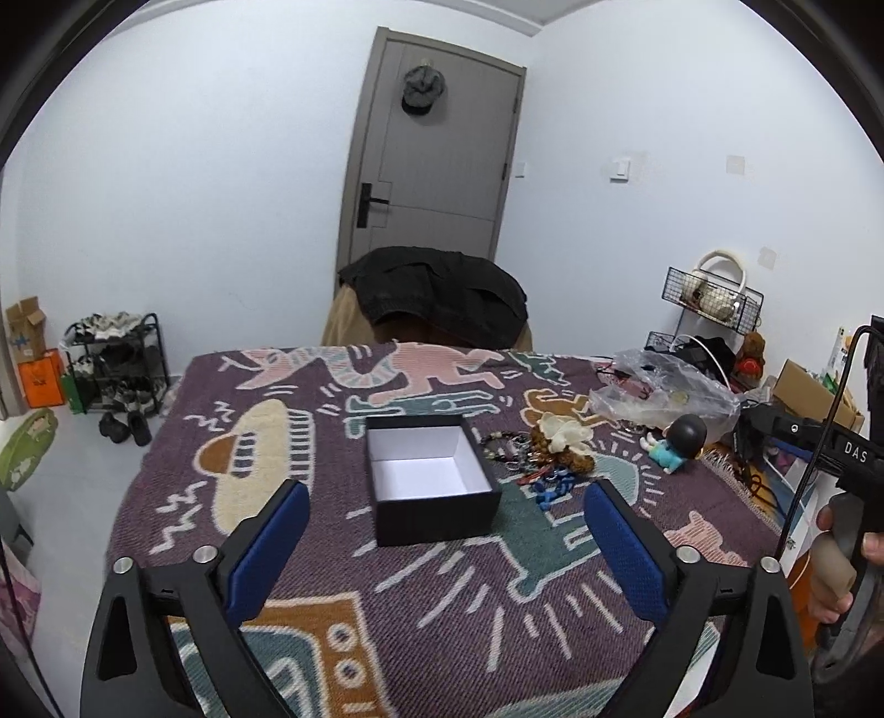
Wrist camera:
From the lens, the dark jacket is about 0.810 m away.
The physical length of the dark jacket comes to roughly 0.489 m.
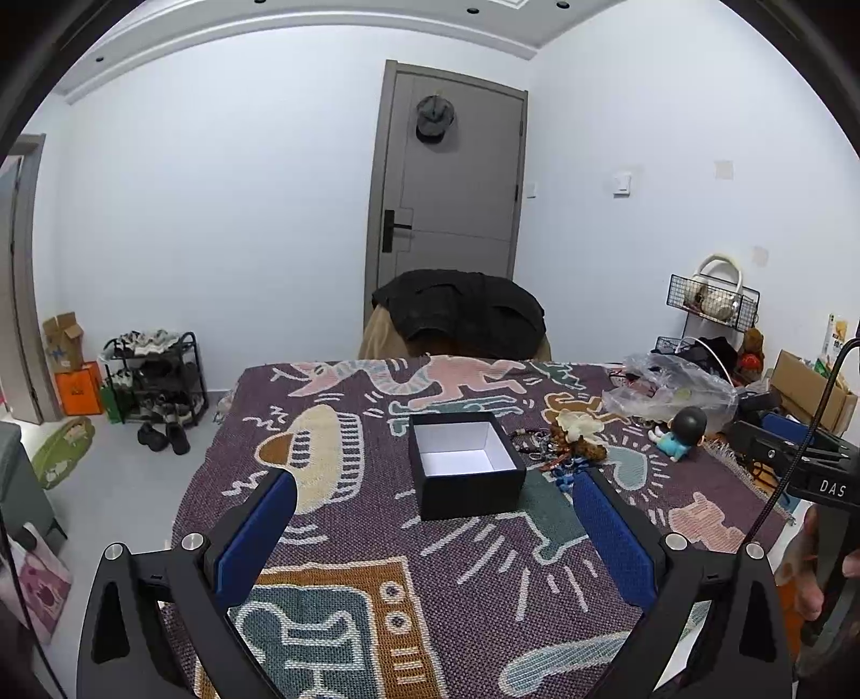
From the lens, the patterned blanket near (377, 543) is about 0.275 m away.
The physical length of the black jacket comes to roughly 0.487 m.
